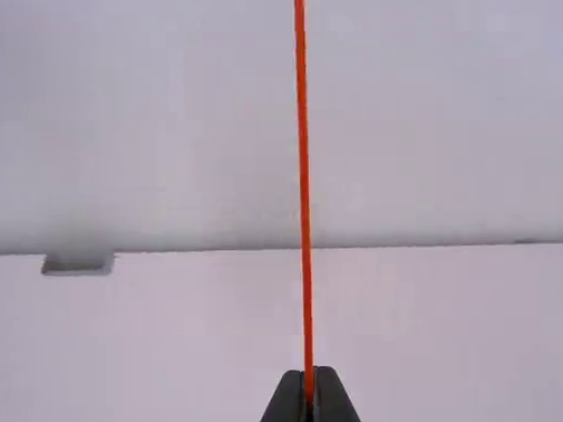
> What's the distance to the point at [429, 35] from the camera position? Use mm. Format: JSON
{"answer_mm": 405}
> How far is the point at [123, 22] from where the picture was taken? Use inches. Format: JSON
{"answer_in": 14.3}
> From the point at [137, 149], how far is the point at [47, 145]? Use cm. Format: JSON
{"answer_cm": 7.8}
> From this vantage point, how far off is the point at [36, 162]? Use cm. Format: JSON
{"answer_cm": 42.2}
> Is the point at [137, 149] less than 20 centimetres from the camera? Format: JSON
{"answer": false}
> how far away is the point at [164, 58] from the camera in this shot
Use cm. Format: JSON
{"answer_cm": 38.3}
